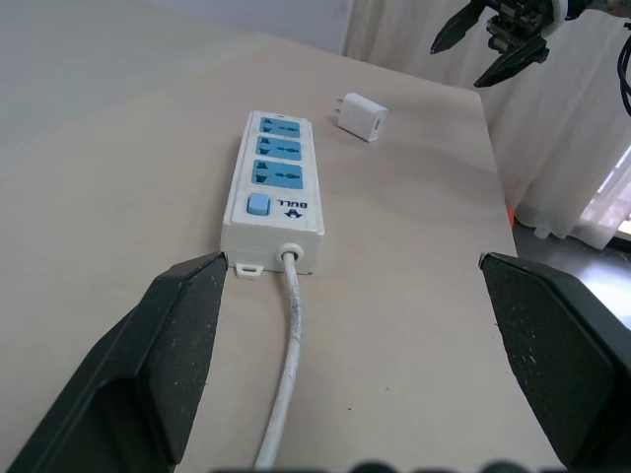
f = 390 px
Q: Which of these is closer to the viewer: the surface at (517, 57) or the surface at (251, 293)?
A: surface at (251, 293)
Q: Which of these is closer to the viewer: the surface at (202, 240) or the surface at (526, 328)?
A: surface at (526, 328)
Q: Which of these is closer to the viewer: the surface at (295, 378) or the surface at (234, 203)?
A: surface at (295, 378)
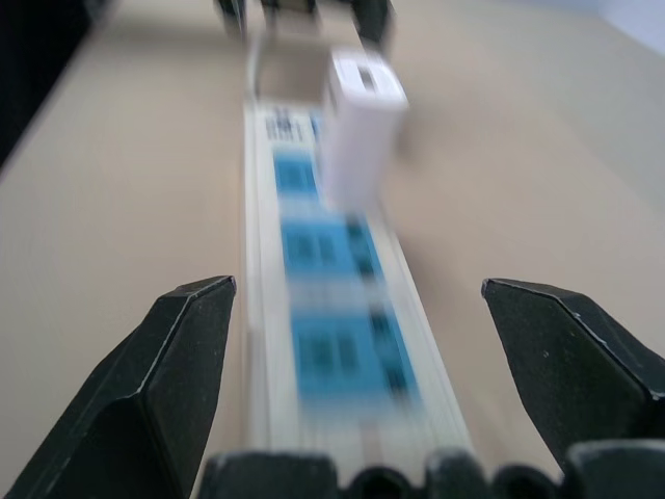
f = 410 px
Q: Which of these is closer to the viewer: the surface at (405, 435) or the surface at (166, 338)?
A: surface at (166, 338)
Q: Which of these is closer to the viewer: the surface at (373, 361) or the surface at (149, 316)?
A: surface at (149, 316)
Q: Which of these is closer to the viewer: the surface at (275, 299) or the surface at (526, 366)?
A: surface at (526, 366)
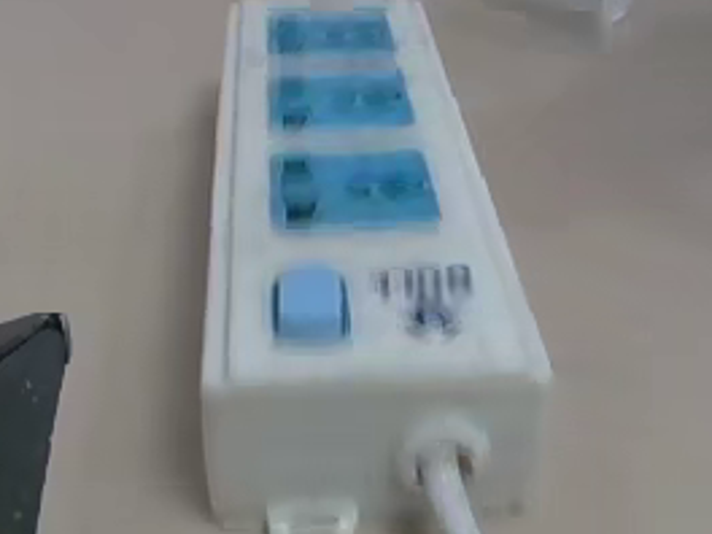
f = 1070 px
Q: Which of these is closer to the viewer: the surface at (500, 9) or the surface at (295, 12)?
A: surface at (295, 12)
Q: Which of these is closer to the viewer: the surface at (190, 505) or the surface at (392, 1)?
A: surface at (190, 505)
Q: Which of these is closer to the viewer: the surface at (462, 152) or the surface at (624, 136)?
A: surface at (462, 152)
